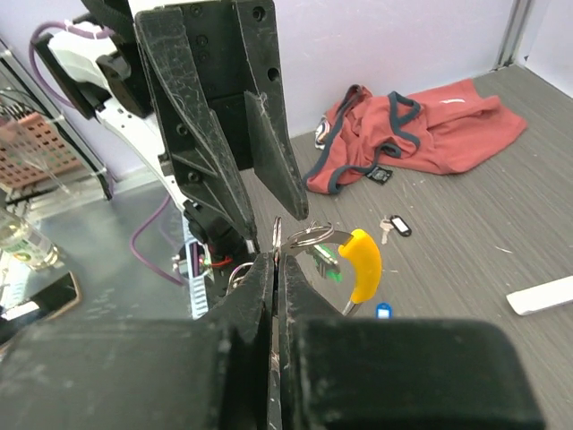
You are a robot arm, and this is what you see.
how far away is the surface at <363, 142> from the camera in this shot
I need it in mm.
Roughly 694 mm

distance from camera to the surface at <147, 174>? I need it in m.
Roughly 0.825 m

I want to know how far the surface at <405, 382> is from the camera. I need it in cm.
Roughly 3.1 cm

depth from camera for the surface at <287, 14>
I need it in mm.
Roughly 673 mm

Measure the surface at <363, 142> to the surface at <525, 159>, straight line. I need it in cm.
Roughly 29.8 cm

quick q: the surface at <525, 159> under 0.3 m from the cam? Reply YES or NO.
NO

